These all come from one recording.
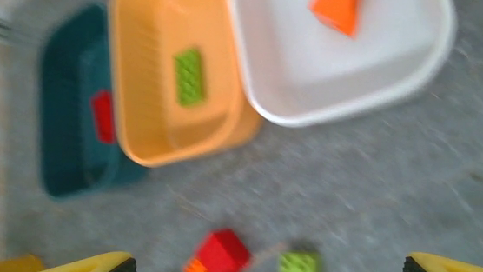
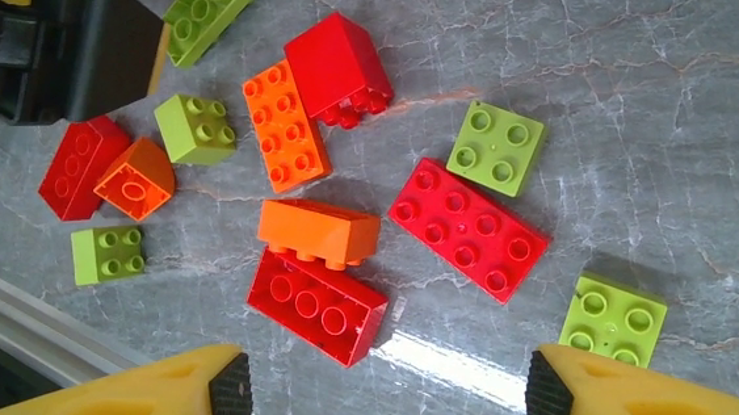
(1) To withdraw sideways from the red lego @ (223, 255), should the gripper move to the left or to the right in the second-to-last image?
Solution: right
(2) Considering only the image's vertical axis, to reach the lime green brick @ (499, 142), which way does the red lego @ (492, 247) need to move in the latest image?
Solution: up
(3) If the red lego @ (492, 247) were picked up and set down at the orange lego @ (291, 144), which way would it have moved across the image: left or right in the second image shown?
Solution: left
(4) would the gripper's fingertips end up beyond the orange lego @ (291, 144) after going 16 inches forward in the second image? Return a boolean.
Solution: True
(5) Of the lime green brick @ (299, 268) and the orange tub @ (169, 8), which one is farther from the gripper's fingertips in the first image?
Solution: orange tub
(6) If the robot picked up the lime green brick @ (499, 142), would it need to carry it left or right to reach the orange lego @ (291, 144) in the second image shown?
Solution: left
